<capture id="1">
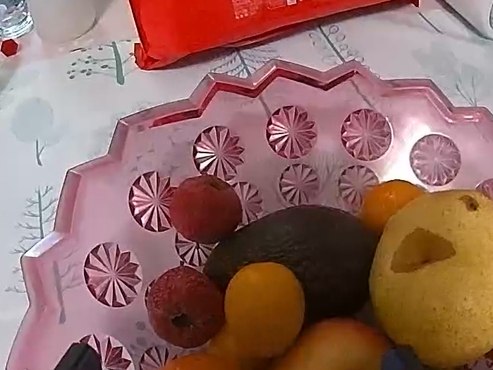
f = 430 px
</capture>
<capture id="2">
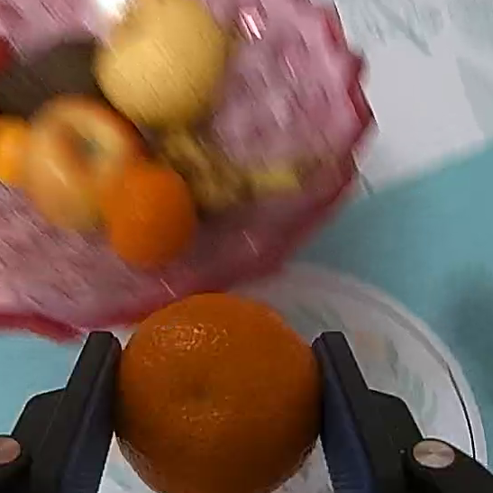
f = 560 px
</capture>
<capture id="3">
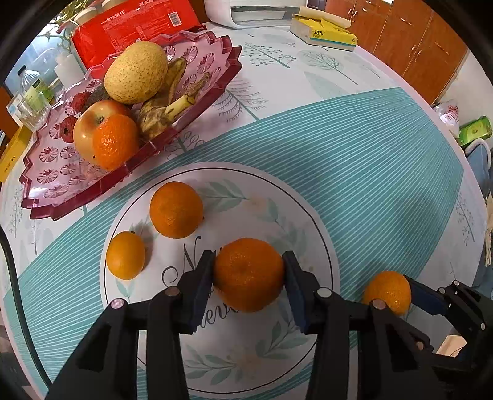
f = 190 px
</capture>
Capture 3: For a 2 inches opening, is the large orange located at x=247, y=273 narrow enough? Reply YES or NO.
YES
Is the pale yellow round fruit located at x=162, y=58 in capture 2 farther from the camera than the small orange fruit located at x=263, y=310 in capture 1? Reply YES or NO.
YES
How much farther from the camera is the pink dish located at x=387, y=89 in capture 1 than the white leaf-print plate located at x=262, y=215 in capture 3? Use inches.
3 inches
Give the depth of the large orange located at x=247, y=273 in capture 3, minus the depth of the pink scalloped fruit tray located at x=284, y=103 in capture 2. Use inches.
-8 inches
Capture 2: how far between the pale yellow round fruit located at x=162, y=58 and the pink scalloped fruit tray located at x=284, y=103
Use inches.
3 inches
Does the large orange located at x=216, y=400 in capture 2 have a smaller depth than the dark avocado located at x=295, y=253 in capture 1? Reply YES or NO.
YES
